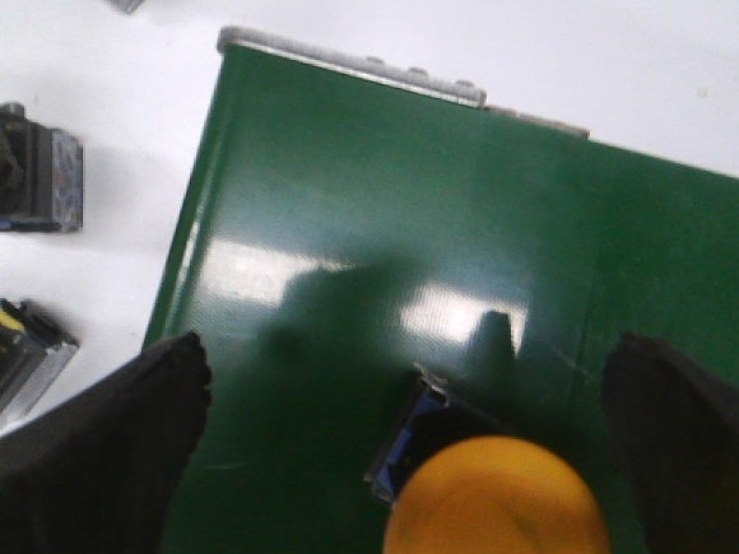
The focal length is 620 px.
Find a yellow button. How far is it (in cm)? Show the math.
Position in the image: (493, 501)
Edges: (396, 502), (595, 502)
Apparent size = 595 - 396 = 199 px
True size ≈ 3.6 cm
Distance = focal length * true size / apparent size = 620 * 3.6 / 199 = 11.2 cm
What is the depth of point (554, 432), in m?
0.180
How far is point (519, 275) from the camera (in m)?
0.184
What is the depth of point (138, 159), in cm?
24.7
